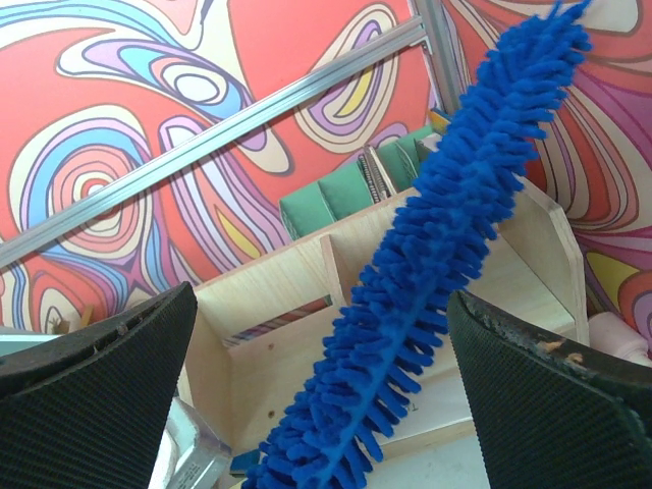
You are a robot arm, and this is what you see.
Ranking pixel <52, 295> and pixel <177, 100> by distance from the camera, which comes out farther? pixel <52, 295>
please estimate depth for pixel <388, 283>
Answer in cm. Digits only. 25.7
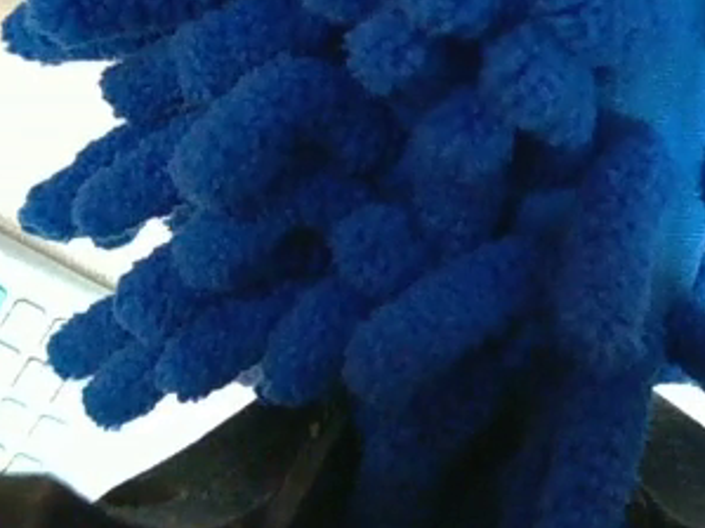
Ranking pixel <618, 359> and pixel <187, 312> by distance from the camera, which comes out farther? pixel <187, 312>
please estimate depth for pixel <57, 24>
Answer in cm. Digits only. 9.9
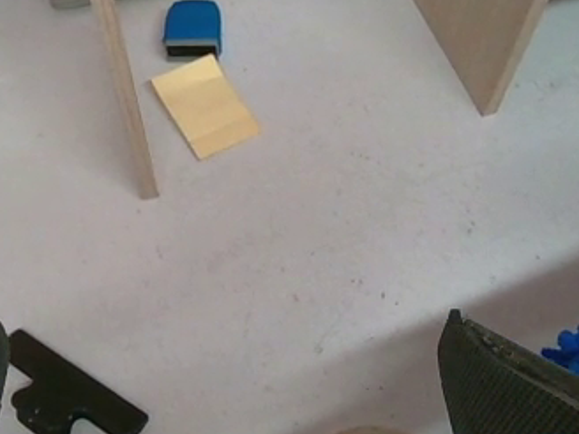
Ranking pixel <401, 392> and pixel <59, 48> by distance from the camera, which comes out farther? pixel <59, 48>
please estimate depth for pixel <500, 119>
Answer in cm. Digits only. 51.2
